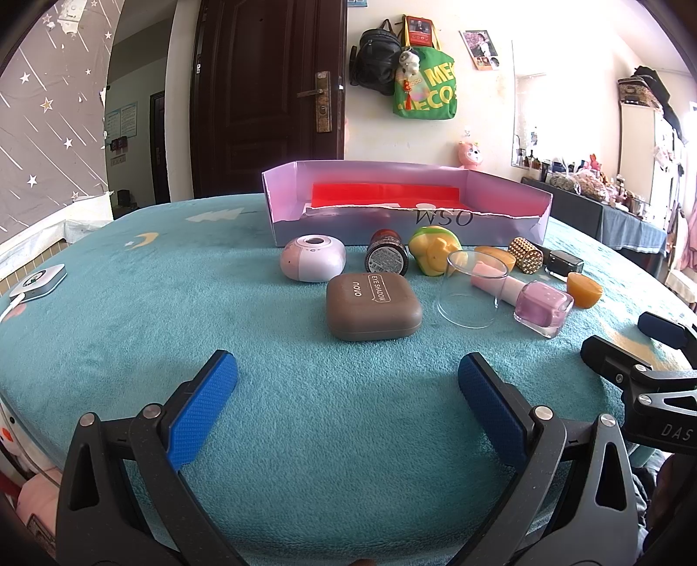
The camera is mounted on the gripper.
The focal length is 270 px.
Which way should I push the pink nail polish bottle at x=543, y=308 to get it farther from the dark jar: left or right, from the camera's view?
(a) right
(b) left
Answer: (a) right
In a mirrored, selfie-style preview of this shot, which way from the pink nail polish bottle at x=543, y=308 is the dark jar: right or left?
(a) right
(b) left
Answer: (a) right
